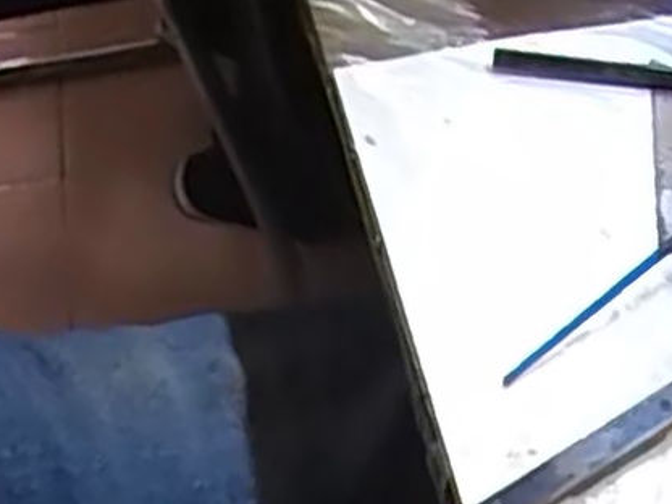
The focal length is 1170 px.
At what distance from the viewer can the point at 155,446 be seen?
0.458 m

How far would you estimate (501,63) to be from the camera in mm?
435

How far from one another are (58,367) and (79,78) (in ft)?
4.793

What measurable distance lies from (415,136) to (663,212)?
9.3 centimetres

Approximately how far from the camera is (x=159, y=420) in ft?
1.535

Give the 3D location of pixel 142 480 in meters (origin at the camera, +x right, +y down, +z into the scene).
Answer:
(-0.071, 0.086, 0.452)

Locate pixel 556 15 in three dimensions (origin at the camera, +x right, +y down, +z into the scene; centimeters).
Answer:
(8.5, -9.1, 44.7)

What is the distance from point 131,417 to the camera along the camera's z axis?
46.4cm

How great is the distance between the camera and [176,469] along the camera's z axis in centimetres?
45.6

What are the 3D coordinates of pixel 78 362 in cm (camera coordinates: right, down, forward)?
(-10.0, 4.4, 48.2)

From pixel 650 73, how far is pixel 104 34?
147.3 centimetres

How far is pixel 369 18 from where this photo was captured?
47.2 cm

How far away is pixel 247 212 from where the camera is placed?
125.4cm

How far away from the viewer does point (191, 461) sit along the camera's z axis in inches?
18.05

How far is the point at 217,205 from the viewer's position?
1.302 m
